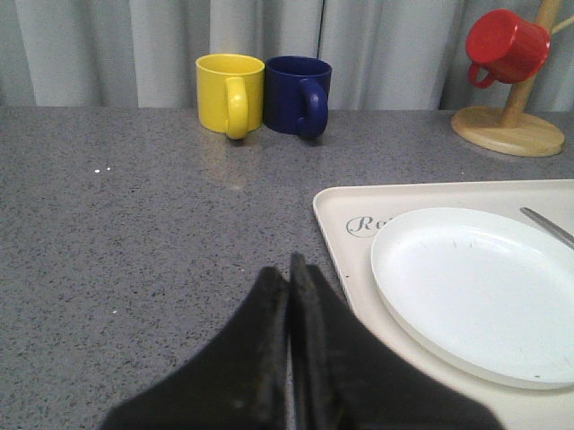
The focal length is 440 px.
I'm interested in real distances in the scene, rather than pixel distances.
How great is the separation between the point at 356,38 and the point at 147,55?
0.290m

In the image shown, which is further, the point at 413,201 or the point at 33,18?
the point at 33,18

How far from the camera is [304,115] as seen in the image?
56.3 centimetres

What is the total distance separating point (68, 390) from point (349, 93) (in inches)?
21.24

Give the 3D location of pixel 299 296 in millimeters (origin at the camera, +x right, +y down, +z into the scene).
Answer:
(3, 23, 100)

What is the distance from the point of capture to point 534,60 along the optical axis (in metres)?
0.518

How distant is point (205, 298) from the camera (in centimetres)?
32.9

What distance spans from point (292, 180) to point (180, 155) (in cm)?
13.9

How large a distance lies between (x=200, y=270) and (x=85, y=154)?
0.796 ft

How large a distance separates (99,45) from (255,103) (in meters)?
0.241

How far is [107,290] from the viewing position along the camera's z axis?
330mm

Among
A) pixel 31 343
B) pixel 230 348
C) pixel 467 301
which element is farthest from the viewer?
pixel 467 301

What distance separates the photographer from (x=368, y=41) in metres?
0.638

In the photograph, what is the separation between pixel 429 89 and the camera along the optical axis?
2.209 ft

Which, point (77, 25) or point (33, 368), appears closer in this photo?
point (33, 368)

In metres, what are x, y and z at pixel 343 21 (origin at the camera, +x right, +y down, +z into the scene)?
(0.076, -0.235, 0.596)

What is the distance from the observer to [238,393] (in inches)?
2.41

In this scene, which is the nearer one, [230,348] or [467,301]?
[230,348]

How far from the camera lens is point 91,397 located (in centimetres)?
25.9

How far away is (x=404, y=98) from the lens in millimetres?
677

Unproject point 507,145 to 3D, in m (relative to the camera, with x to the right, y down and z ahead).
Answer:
(0.284, -0.064, 0.573)

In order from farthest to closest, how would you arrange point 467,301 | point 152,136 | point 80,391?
1. point 152,136
2. point 467,301
3. point 80,391

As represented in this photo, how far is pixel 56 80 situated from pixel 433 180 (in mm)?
509
